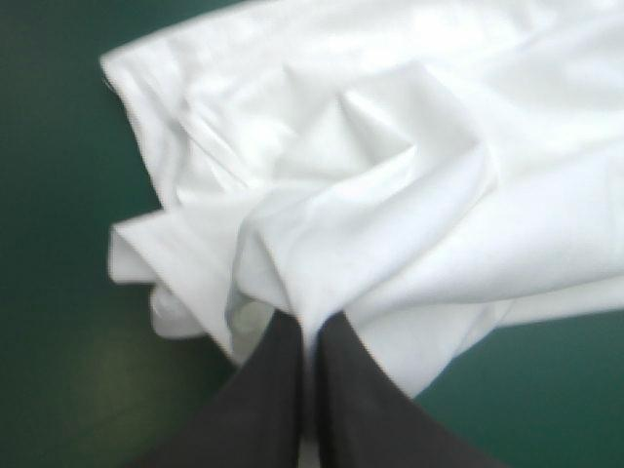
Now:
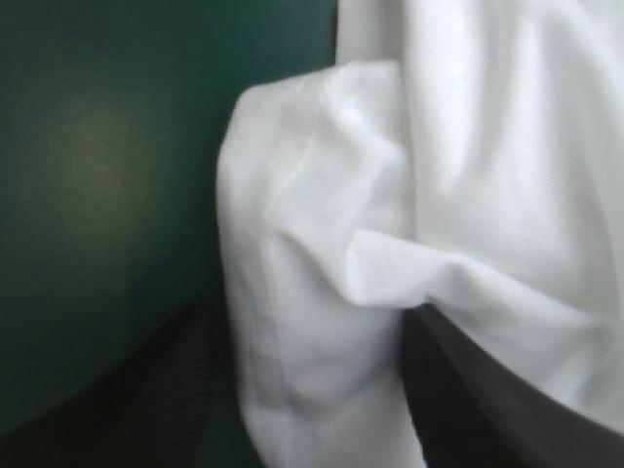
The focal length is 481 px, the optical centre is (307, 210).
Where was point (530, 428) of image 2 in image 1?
on the gripper
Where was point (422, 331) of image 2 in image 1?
on the gripper
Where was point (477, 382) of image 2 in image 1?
on the gripper
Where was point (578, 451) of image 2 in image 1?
on the gripper
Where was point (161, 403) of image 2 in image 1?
on the gripper
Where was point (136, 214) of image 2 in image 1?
out of view
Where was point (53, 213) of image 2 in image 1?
out of view
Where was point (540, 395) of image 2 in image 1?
on the gripper
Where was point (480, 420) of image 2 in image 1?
on the gripper
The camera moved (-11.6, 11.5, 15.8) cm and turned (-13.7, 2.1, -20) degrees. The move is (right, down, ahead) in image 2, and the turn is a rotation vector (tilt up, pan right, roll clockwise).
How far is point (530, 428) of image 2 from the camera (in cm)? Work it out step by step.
Match in image 1: it moves with the camera, so can't triangulate
Depth by eye ~ 6.7 cm
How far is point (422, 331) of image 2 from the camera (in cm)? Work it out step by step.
Match in image 1: it moves with the camera, so can't triangulate
Depth by eye ~ 10.3 cm
